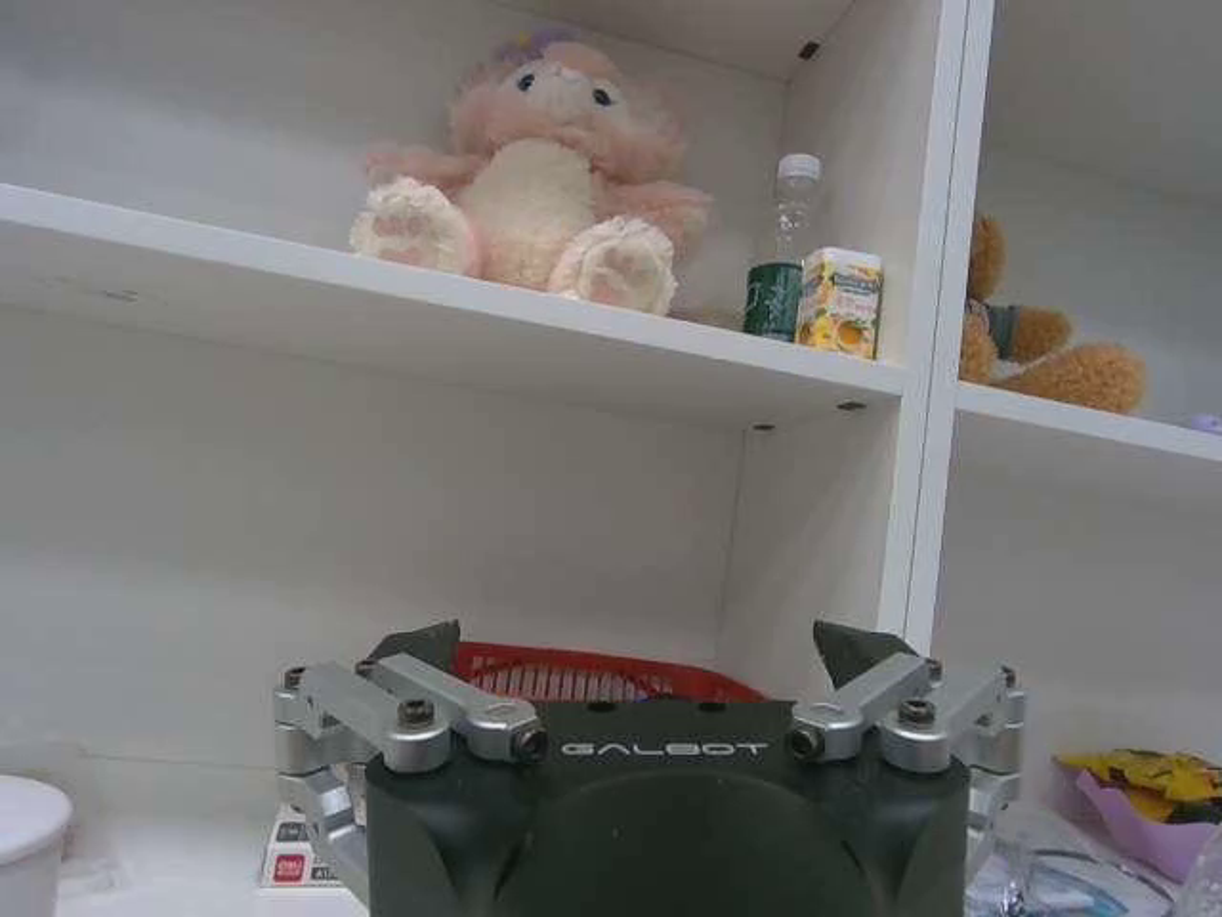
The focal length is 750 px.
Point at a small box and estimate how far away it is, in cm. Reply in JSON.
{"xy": [842, 281], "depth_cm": 47.4}
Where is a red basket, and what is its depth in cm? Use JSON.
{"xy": [527, 673], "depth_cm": 60.4}
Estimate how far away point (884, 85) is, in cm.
52.2
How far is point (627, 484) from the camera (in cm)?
64.1
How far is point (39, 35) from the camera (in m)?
0.566
